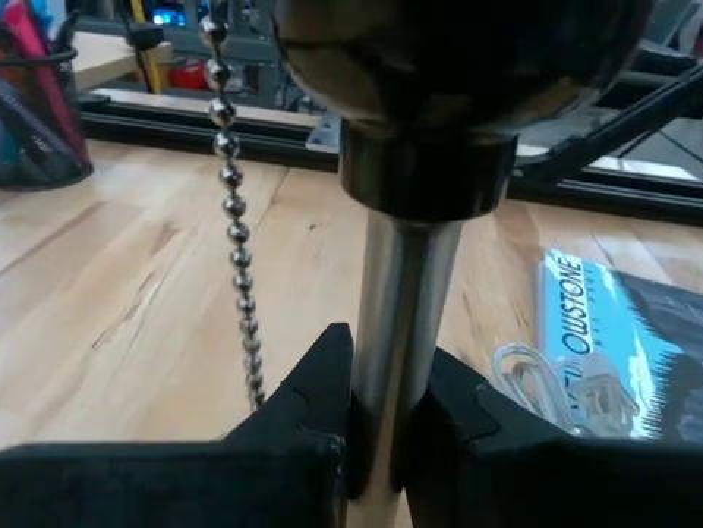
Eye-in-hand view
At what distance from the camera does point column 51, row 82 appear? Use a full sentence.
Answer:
The picture puts point column 51, row 82 at a depth of 13.2 inches.
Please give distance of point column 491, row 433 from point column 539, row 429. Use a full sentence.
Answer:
Point column 491, row 433 and point column 539, row 429 are 0.3 inches apart.
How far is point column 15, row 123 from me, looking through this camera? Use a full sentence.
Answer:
Along the camera's viewing axis, point column 15, row 123 is 12.9 inches out.
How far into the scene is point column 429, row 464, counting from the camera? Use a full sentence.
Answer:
By my estimate, point column 429, row 464 is 2.8 inches from the camera.
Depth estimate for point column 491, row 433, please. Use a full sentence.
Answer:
Measured from the camera, point column 491, row 433 is 2.4 inches away.
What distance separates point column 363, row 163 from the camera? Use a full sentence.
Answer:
The camera sees point column 363, row 163 at a depth of 2.3 inches.
